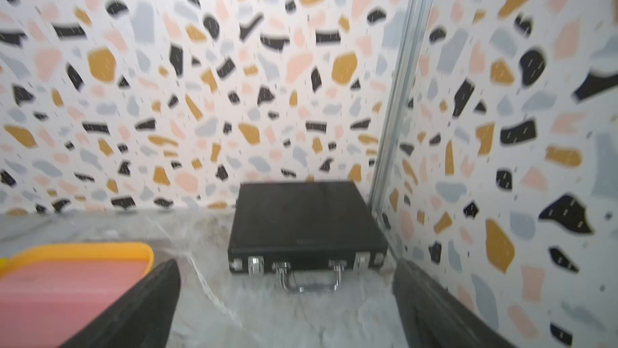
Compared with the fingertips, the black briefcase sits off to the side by 27 millimeters right.
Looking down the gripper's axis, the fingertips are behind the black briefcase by 266 millimeters.
